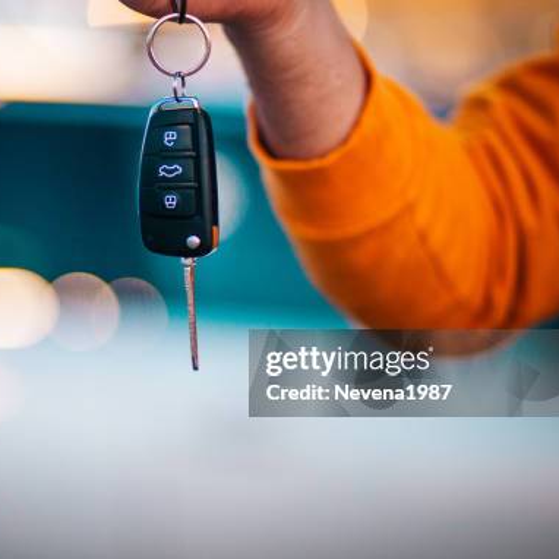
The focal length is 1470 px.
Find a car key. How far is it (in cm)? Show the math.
Position in the image: (179, 174)
Opposite edges: (182, 2), (193, 368)
Apparent size = √((193 − 182)² + (368 − 2)²) = 366 px
Real size ≈ 14.3 cm
Distance = focal length × real size ÷ apparent size = 1470 × 14.3 ÷ 366 = 57.4 cm
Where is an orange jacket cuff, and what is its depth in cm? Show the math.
Position in the image: (346, 169)
Opposite edges: (283, 221), (417, 111)
Apparent size = √((417 − 283)² + (221 − 111)²) = 173 px
Real size ≈ 7.6 cm
Distance = focal length × real size ÷ apparent size = 1470 × 7.6 ÷ 173 = 64.6 cm
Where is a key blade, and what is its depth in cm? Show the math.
Position in the image: (192, 308)
Opposite edges: (189, 258), (195, 369)
Apparent size = √((195 − 189)² + (369 − 258)²) = 111 px
Real size ≈ 4.6 cm
Distance = focal length × real size ÷ apparent size = 1470 × 4.6 ÷ 111 = 60.9 cm
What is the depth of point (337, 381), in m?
0.771
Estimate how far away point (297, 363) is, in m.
0.770
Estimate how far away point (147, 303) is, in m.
0.904
